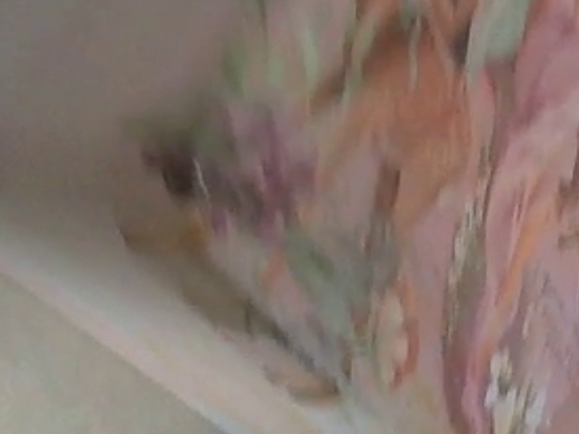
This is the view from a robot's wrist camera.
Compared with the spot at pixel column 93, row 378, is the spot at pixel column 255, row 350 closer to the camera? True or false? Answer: true
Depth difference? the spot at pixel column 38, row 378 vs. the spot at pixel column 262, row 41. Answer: 80 millimeters
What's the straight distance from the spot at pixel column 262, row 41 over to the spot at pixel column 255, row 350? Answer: 44 millimeters
